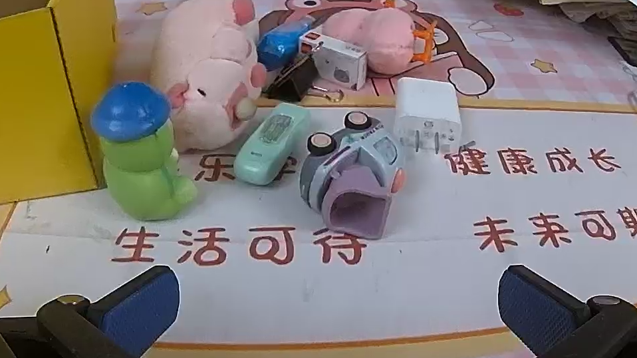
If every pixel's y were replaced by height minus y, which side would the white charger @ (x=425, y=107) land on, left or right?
Right
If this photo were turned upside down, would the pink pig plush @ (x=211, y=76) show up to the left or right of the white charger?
Right
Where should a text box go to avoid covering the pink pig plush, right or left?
Right
